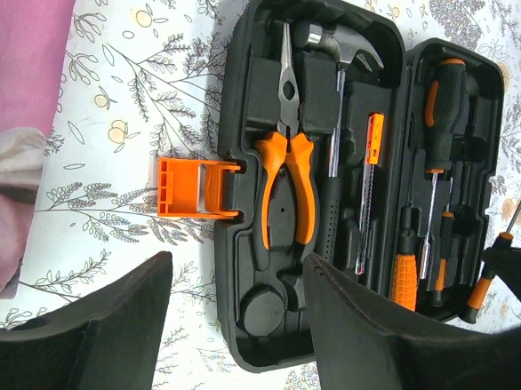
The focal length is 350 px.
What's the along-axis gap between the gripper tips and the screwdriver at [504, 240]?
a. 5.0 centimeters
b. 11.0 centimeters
b. 11.0 centimeters
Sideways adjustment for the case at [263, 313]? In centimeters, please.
1.7 centimeters right
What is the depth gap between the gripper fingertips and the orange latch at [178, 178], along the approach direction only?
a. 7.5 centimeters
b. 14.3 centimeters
a. 7.5 centimeters
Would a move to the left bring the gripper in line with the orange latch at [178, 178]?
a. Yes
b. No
a. Yes
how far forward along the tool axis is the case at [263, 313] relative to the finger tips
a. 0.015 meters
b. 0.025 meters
b. 0.025 meters
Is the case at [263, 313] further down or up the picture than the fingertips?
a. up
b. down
b. down
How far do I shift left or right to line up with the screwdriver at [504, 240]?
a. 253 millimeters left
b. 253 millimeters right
b. 253 millimeters right
